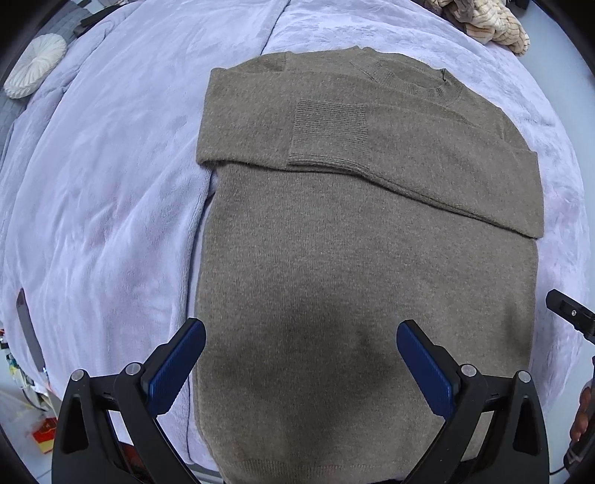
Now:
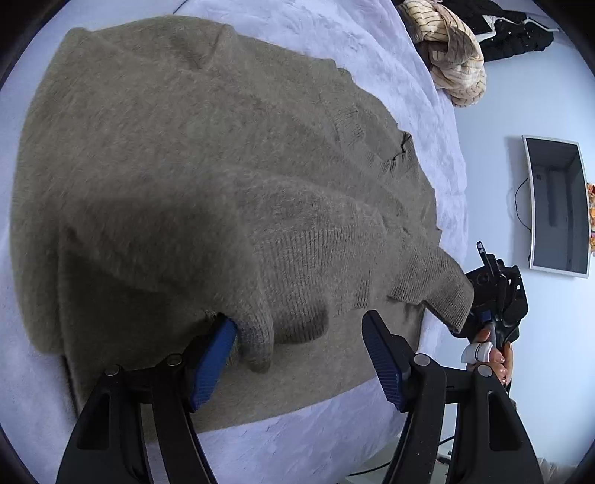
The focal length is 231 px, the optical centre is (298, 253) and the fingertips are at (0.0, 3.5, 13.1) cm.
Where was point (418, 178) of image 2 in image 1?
[475, 100]
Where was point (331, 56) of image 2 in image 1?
[356, 44]
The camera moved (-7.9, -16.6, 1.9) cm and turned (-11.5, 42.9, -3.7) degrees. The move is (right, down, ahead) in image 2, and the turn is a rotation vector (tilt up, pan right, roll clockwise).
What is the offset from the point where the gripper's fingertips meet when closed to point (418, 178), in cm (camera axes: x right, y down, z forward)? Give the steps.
Match in image 1: (475, 100)
Lens distortion: too large to triangulate
Depth ≈ 26.7 cm
Right of the camera ≈ 16.0 cm
Down from the camera ≈ -9.9 cm
From the fingertips = (right, down, depth) − fingertips = (16.0, -9.9, 26.7) − (0.0, 3.5, 13.1) = (16.0, -13.4, 13.6) cm
If I closed now, would that point be between the fingertips? no
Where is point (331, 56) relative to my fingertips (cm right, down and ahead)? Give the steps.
Match in image 1: (356, 44)
Lens distortion: too large to triangulate
Depth ≈ 14.8 cm
Right of the camera ≈ 3.0 cm
Down from the camera ≈ -17.5 cm
From the fingertips = (right, down, depth) − fingertips = (3.0, -17.5, 14.8) − (0.0, 3.5, 13.1) = (3.0, -21.0, 1.7) cm
If I closed now, would that point be between the fingertips? no
